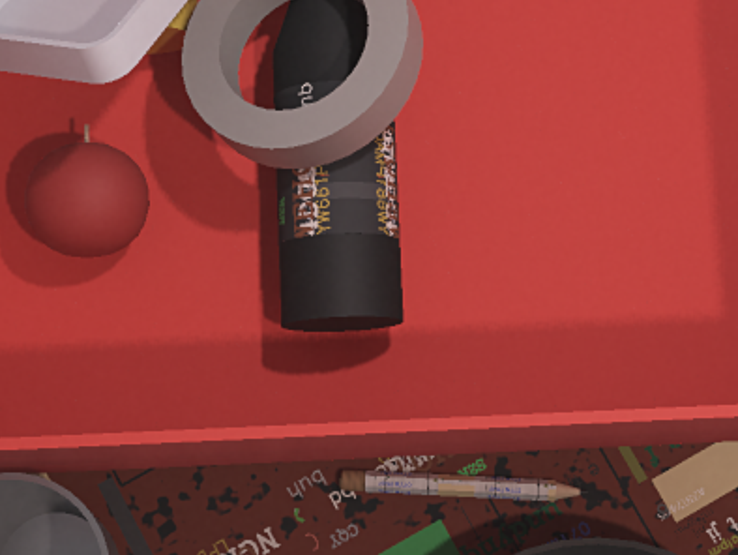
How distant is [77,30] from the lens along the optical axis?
2.419 feet

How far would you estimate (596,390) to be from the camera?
0.833 m

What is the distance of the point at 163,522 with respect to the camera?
832 millimetres

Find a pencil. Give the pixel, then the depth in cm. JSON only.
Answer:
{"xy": [456, 486], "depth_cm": 82.1}

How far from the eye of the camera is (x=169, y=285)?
846 millimetres

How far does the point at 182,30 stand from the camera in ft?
2.680

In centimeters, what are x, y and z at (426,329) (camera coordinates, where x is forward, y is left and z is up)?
(84.0, -2.9, -2.6)

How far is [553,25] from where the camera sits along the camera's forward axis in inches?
33.94

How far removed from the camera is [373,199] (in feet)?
2.610

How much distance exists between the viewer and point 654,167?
85.0 cm

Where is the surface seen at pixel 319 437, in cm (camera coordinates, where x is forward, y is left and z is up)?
(63.1, 1.9, -6.1)
